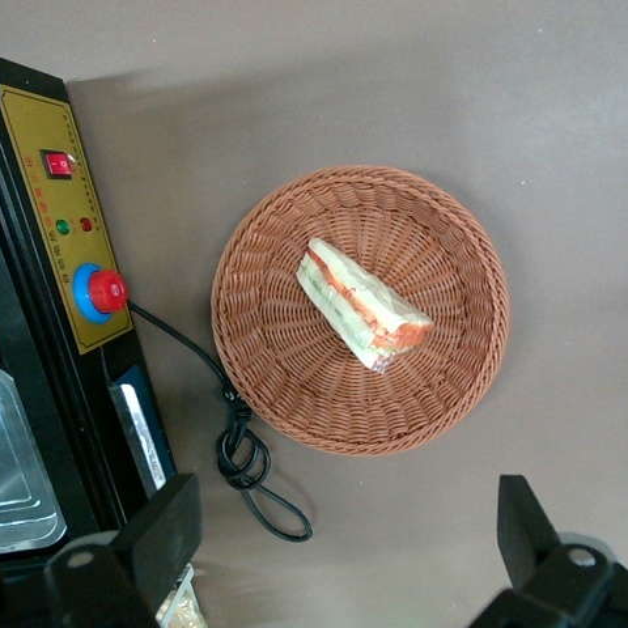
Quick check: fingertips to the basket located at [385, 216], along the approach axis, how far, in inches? About 14.7 inches
